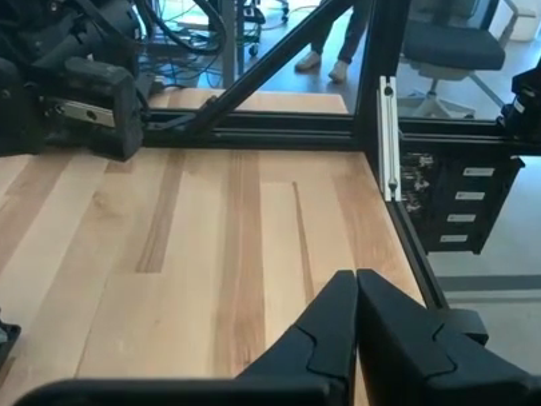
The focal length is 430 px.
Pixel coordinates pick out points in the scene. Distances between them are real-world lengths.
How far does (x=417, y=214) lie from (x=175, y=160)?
350 mm

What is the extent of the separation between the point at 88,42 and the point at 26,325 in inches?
8.46

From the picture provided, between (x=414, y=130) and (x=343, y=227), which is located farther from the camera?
(x=414, y=130)

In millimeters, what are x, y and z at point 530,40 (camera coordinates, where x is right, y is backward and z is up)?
(2316, -3588, 1449)

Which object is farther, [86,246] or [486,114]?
[486,114]

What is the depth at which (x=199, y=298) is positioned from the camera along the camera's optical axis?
36.8cm

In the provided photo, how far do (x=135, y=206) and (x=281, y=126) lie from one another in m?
0.220

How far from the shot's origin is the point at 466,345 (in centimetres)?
6.4

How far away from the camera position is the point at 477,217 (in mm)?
621

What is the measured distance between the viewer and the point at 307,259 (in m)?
0.406

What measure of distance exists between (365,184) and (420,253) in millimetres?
121

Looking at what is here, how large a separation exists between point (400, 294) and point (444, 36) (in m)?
2.296

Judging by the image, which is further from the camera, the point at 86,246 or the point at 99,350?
the point at 86,246

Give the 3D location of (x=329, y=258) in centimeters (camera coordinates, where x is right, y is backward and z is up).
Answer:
(5.7, -40.8, -5.3)

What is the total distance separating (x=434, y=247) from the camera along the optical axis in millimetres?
657

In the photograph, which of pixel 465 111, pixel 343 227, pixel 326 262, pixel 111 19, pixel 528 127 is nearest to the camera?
pixel 111 19

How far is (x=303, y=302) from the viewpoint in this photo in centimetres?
36.6

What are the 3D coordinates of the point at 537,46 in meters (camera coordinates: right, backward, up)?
(2.341, -3.528, 1.381)

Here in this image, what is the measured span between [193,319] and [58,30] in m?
0.220

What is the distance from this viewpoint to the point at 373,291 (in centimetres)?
8.7

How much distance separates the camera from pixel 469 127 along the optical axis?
0.590m

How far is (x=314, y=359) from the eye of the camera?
61 millimetres

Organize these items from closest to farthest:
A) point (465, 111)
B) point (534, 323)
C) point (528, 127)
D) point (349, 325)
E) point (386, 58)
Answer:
point (349, 325) → point (386, 58) → point (528, 127) → point (534, 323) → point (465, 111)
